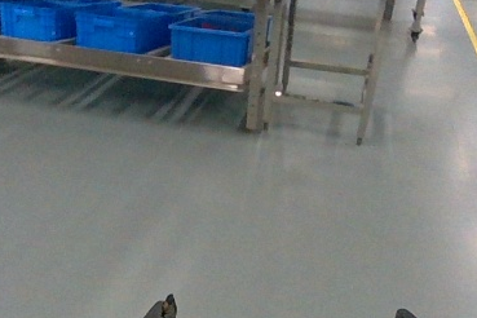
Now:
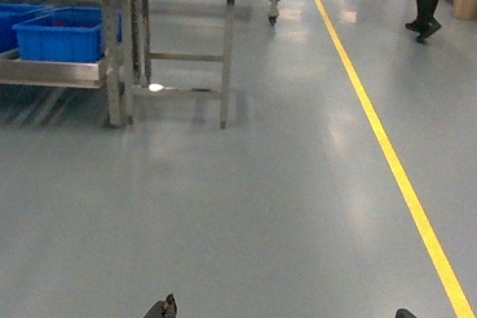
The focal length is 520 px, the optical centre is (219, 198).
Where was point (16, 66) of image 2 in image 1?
[165, 64]
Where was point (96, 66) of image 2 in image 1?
[242, 70]
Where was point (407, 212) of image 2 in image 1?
out of view
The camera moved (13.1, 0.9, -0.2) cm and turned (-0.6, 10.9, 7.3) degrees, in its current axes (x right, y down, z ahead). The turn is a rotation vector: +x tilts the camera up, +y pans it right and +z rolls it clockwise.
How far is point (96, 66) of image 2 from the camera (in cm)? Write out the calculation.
In image 1: (242, 70)
Lens distortion: small
Corrected for the turn = (242, 70) rotated by (0.6, -10.9, -7.3) degrees = (126, 67)
Disparity in x = 126 - 96 = 30 px
Pixels from centre = 126 - 219 = -93 px
Depth = (focal length * move right - pixels from centre * move ahead) / disparity = (520 * 13.1 - (-93) * (-0.2)) / 30 = (6812 - 18.6) / 30 = 6793.4 / 30 = 226.4 cm
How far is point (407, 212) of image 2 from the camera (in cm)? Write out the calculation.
In image 1: out of view, so can't triangulate
Depth by eye ≈ 204.7 cm
